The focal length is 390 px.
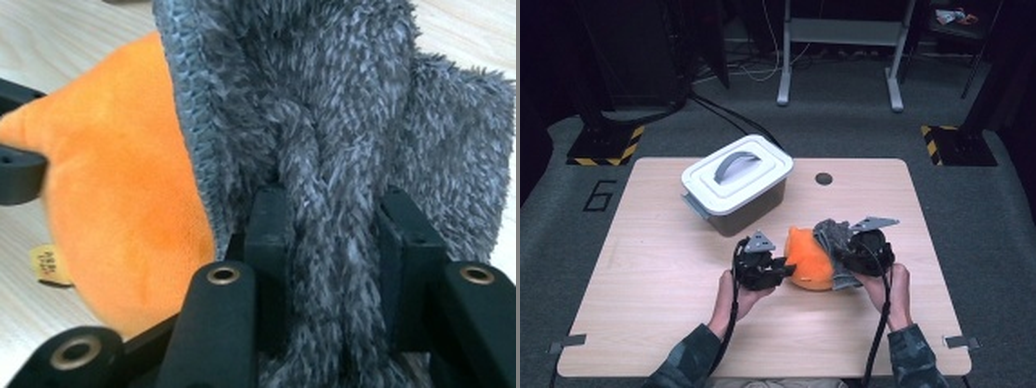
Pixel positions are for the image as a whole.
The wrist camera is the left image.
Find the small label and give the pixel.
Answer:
[48, 263]

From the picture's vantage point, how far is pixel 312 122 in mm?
97

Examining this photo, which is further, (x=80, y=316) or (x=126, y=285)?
(x=80, y=316)

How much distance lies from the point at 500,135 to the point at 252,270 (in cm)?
9.2

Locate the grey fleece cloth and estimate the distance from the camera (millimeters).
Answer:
[337,124], 95 millimeters

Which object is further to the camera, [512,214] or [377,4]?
[512,214]

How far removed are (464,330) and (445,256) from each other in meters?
0.017

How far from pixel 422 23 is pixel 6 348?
1.019 ft

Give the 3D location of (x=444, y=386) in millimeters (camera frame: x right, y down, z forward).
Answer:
(33, 34, 66)

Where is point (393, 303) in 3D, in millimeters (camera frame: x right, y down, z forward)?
(27, 22, 77)

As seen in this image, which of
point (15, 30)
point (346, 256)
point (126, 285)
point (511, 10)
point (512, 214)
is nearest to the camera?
point (346, 256)

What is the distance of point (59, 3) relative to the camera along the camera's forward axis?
311mm

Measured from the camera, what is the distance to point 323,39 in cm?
9.6

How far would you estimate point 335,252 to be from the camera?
8.6 centimetres

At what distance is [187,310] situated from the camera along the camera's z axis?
63 mm

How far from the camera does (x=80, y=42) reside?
0.288m

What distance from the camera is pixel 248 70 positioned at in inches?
3.65

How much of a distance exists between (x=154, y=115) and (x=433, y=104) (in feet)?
0.289

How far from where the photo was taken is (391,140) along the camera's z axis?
0.313 ft
